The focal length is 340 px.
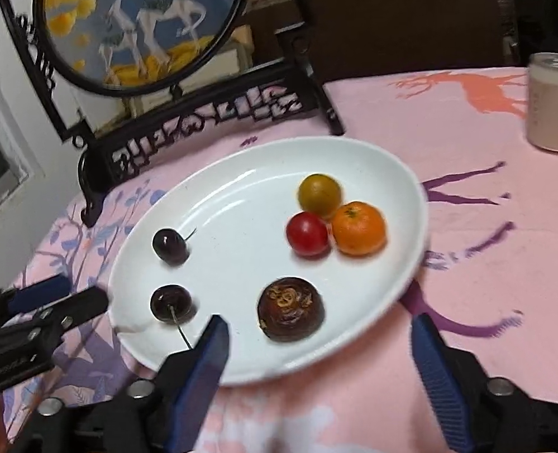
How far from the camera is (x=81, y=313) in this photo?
176mm

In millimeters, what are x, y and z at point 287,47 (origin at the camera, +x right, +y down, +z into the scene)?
(5, -230, 401)

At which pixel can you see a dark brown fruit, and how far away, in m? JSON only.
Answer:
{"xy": [291, 308], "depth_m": 0.192}

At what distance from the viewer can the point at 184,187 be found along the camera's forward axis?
0.346m

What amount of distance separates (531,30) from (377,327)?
1.004 m

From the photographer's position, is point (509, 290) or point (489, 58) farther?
point (489, 58)

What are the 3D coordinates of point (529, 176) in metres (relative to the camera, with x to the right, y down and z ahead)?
(0.213, -0.045, 0.235)

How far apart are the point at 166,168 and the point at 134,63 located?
0.161 metres

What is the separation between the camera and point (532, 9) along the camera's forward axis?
2.020 ft

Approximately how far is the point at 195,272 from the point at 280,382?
13.0 centimetres

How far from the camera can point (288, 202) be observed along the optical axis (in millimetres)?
309

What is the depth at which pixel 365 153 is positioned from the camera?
289 mm

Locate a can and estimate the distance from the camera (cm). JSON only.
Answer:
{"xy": [557, 103], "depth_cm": 21.5}

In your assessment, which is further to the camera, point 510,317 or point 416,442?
point 510,317

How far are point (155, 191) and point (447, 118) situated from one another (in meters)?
0.373

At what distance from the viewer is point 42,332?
137 mm

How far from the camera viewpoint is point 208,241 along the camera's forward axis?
1.009ft

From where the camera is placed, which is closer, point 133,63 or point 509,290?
point 509,290

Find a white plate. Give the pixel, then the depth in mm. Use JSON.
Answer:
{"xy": [238, 198], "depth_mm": 338}

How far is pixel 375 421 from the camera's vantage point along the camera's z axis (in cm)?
15.2
